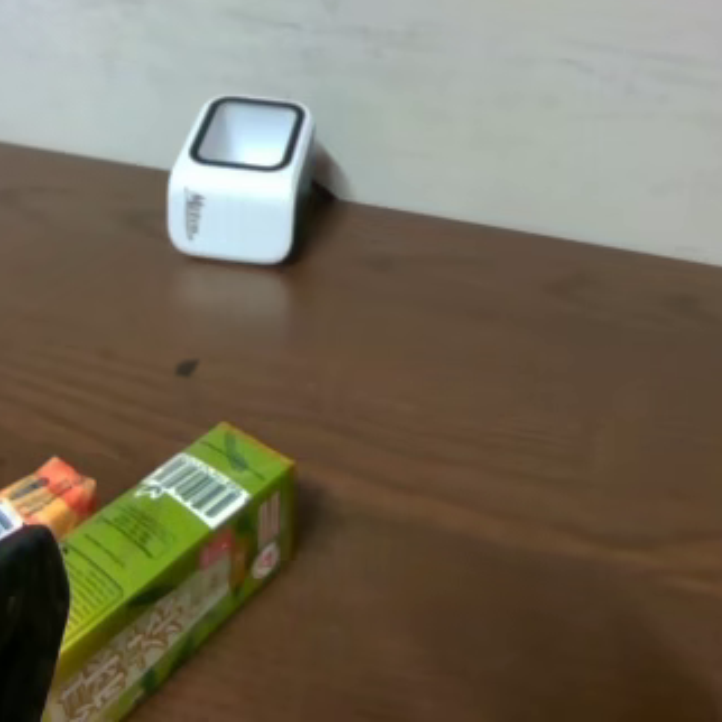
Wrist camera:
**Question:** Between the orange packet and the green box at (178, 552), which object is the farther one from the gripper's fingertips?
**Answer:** the orange packet

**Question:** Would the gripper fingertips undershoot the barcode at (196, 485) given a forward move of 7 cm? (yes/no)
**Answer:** yes

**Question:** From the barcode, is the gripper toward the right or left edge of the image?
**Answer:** right

